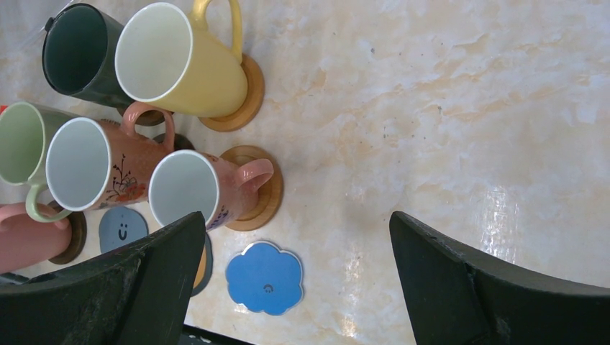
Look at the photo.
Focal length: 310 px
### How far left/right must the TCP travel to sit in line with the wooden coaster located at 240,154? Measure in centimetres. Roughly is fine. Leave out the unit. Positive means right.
-6

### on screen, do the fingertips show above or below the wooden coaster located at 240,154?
Below

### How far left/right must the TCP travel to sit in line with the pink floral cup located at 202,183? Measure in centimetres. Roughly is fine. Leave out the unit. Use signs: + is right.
-9

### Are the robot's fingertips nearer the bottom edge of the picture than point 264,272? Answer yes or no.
No

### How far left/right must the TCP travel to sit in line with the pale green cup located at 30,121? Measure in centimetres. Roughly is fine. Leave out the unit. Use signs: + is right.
-30

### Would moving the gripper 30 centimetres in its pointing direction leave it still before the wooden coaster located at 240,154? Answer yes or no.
No

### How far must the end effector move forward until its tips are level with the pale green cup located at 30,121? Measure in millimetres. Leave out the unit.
189

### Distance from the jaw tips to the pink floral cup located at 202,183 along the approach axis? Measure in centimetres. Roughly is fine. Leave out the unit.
9

